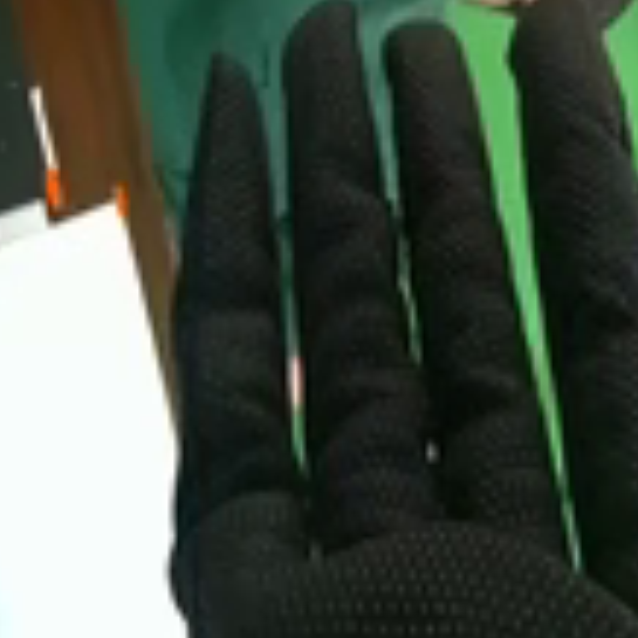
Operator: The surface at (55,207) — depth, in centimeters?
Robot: That's 36.1 centimeters.
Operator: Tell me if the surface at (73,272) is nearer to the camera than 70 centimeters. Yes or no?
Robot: Yes.
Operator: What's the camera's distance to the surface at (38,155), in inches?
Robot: Somewhere near 14.0 inches.
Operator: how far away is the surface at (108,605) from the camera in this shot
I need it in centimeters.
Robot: 34.5 centimeters from the camera.
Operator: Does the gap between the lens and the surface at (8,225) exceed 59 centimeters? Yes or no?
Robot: No.
